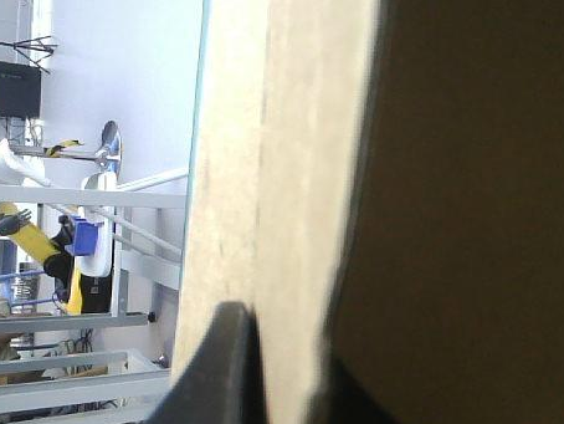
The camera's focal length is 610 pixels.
Input: Quick one: depth of pixel [272, 358], in centimeters? Round it.
Output: 10
Input: Work out how far pixel [334, 387] is from the camera's viewpoint. In centimeters, please. Round it.
Output: 9
Input: What's the depth of pixel [245, 376] in this frame, in centimeters? Round it.
Output: 9
Input: Where along the depth axis is pixel [313, 379], counting from the camera, in centimeters? Round it.
Output: 9
Input: Can you estimate how far pixel [313, 379] is from pixel [245, 376], in centimeters? Round it.
Output: 1
